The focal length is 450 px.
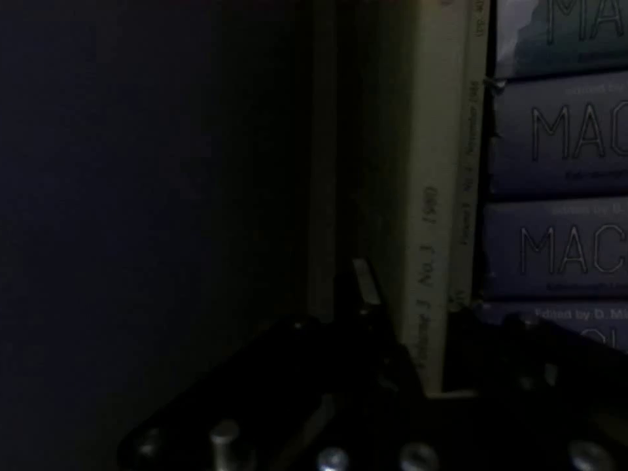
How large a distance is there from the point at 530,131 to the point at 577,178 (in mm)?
25

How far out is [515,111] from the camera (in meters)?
0.167

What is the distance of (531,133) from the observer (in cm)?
16.6

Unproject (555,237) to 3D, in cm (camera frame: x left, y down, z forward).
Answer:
(-9.2, 0.1, 17.3)

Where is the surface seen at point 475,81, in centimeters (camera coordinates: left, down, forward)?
(-6.1, -5.8, 17.1)

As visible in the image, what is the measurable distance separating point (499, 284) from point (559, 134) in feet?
0.198

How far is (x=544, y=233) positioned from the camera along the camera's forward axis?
174 mm

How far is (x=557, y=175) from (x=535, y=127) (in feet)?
0.064

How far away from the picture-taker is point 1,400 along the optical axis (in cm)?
7.8

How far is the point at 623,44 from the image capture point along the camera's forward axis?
158mm

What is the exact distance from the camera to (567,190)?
169 millimetres

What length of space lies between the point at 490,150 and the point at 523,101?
2.0cm

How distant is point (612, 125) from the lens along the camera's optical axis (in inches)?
6.32

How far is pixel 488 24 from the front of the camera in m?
0.167

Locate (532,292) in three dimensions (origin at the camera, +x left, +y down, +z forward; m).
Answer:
(-0.086, 0.022, 0.180)

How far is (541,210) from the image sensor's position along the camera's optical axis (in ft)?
0.568

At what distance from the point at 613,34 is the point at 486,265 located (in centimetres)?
9.1
